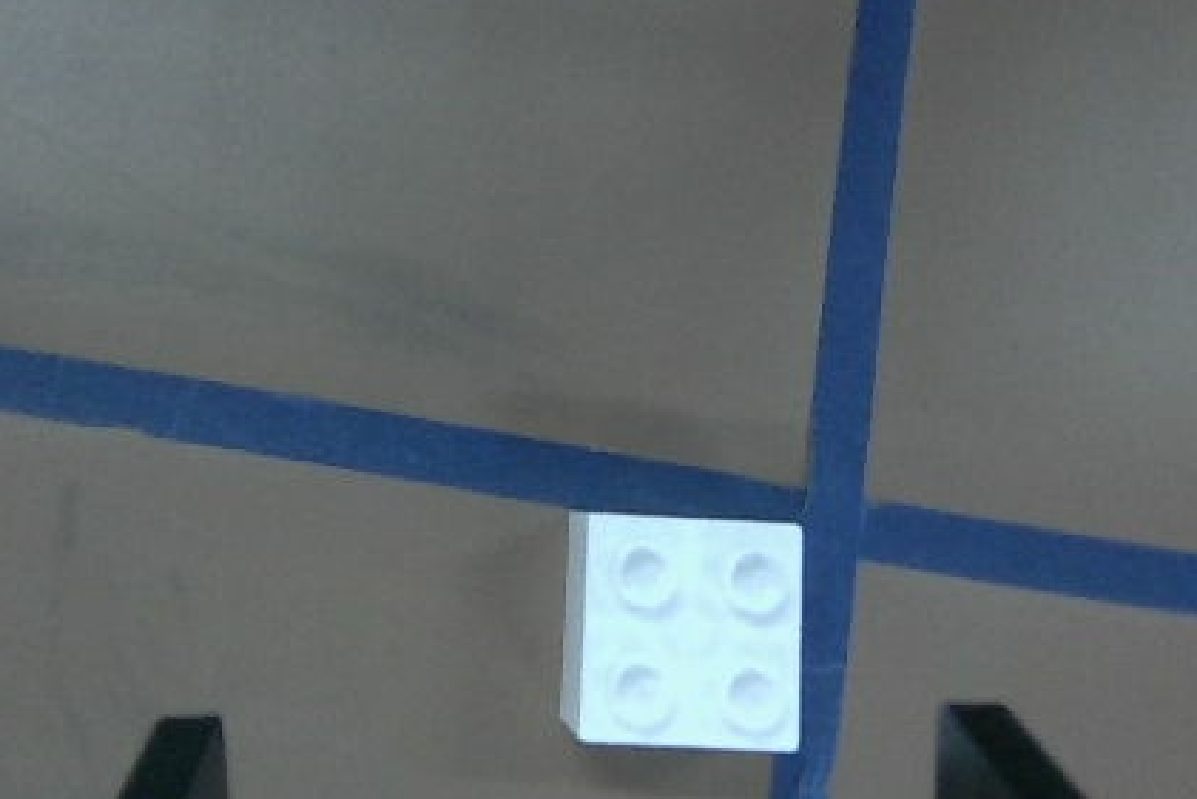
1. From this photo, how wide is the block near x=683, y=607, in m? Round it. Answer in JSON.
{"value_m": 0.03}
